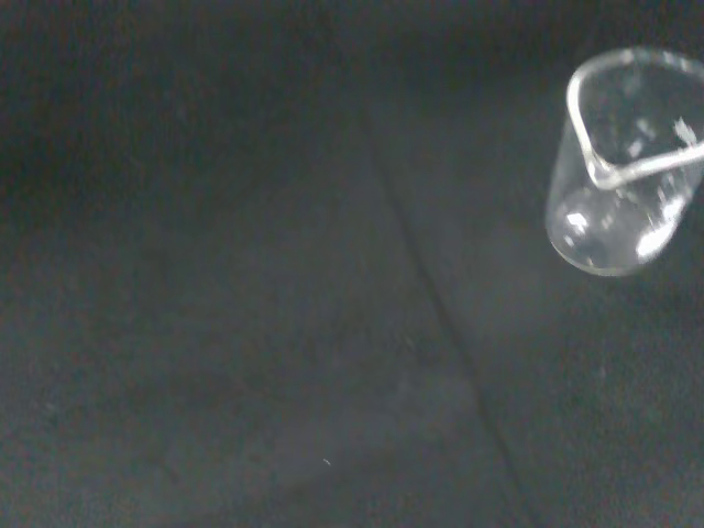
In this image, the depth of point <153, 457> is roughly 26.7cm.
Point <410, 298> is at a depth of 29.2cm.
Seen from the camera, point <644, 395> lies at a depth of 25.9cm.
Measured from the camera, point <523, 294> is 28.7cm away.
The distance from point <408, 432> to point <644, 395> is 9.1cm.
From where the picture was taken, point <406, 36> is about 37.8cm away.
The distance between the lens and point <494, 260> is 29.7cm.
